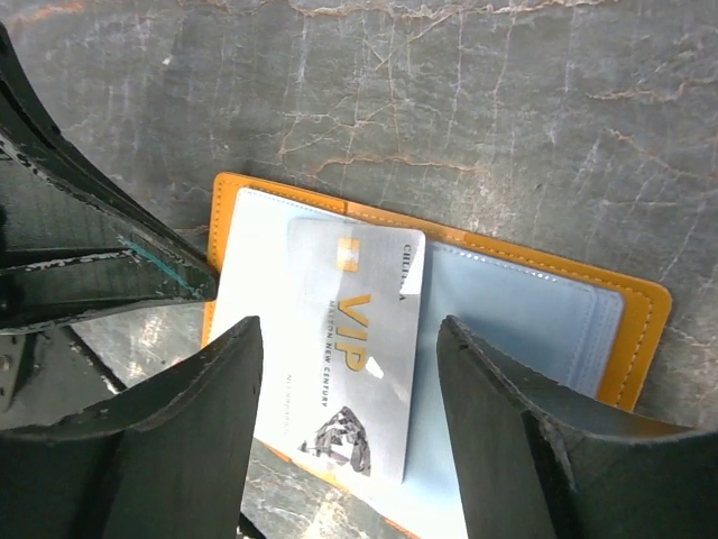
Input: Left or right: which way does the orange cover at 646,297 travel to reach the silver-white VIP card at 356,263 in this shot?
Output: left
Input: Is it true that advancing the gripper 0.01 metres would make its fingertips undershoot the silver-white VIP card at 356,263? Reply YES or NO.
Output: YES
